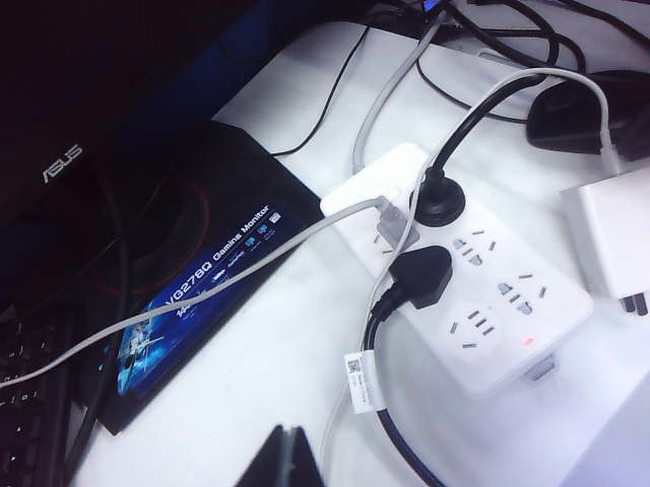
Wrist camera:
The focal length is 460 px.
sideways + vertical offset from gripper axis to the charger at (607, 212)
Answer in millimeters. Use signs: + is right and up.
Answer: +166, -34
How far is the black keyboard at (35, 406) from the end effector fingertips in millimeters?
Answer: 326
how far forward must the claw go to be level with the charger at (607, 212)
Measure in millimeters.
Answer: 181
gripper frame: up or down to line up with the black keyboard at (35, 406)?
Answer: down
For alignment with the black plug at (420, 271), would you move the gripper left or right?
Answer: right
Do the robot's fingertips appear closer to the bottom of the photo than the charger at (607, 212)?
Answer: yes
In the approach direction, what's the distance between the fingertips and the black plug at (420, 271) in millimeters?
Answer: 178
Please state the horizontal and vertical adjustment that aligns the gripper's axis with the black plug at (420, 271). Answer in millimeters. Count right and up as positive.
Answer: +62, -74
